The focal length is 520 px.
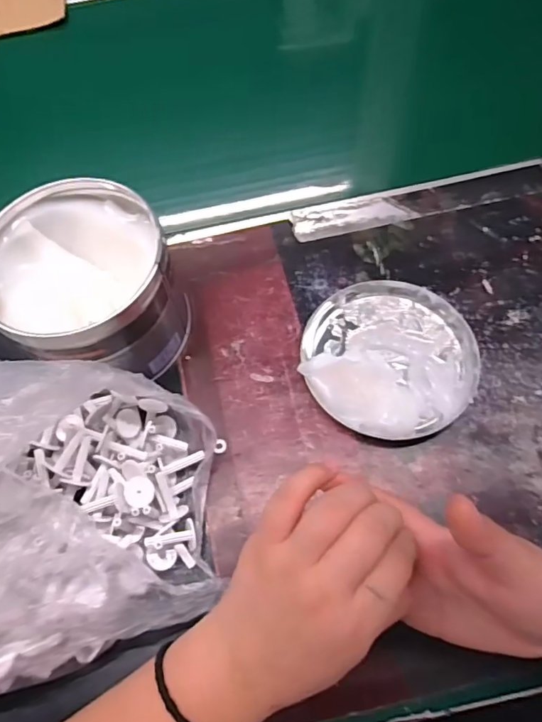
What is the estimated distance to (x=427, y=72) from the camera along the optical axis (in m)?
0.854

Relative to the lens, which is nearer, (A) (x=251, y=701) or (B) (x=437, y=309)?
(A) (x=251, y=701)

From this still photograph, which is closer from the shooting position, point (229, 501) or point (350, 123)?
point (229, 501)

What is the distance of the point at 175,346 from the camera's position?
0.404 meters

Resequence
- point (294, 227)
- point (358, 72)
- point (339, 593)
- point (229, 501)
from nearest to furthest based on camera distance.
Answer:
1. point (339, 593)
2. point (229, 501)
3. point (294, 227)
4. point (358, 72)

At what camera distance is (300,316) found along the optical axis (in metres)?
0.425

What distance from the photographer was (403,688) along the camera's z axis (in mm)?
324

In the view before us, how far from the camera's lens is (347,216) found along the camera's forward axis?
0.465 meters

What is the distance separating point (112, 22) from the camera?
659 mm

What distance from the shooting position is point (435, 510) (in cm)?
35.8

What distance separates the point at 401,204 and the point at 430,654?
0.355 m

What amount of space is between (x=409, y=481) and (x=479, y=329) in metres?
0.137

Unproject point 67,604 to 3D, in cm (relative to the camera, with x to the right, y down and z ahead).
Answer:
(-12.2, 14.5, 30.5)

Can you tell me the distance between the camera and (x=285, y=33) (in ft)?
2.473

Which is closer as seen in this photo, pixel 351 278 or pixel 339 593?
pixel 339 593

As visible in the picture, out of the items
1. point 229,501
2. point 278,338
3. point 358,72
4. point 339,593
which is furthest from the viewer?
point 358,72

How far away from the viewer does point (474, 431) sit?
37.7 centimetres

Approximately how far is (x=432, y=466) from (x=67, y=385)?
9.85 inches

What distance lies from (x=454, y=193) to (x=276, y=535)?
369mm

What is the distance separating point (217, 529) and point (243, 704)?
0.124 m

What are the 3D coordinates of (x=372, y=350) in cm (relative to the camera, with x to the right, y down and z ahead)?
(7.7, -0.9, 40.0)

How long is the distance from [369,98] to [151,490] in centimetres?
82.7

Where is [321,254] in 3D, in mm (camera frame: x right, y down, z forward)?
(43, -93, 449)
